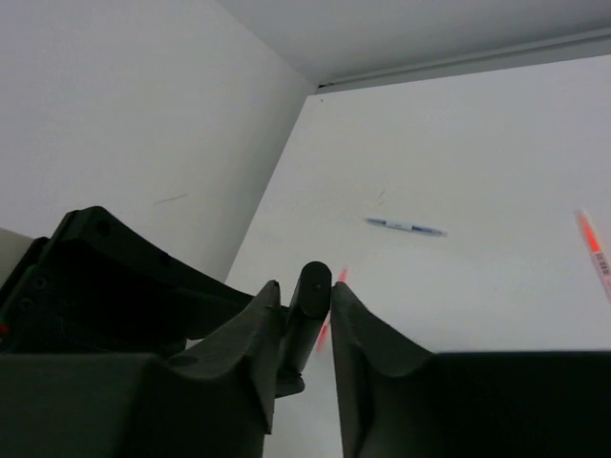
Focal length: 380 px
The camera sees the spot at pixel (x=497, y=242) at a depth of 17.8 in.
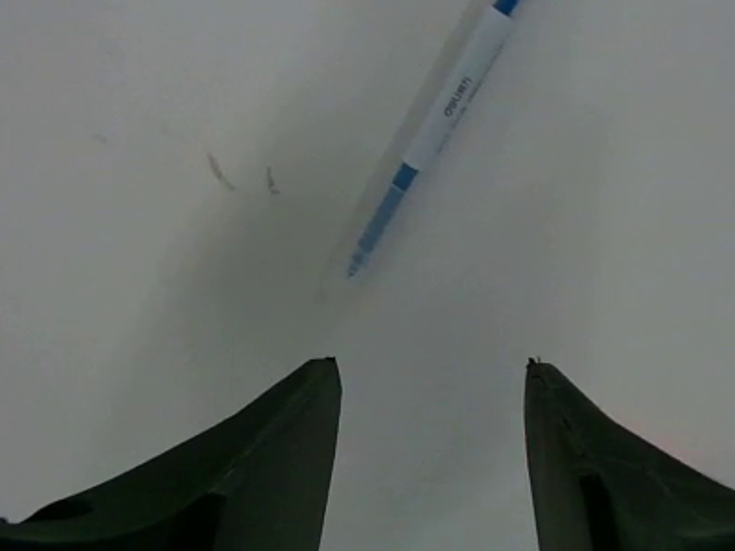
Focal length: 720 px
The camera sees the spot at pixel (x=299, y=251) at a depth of 9.3 in.
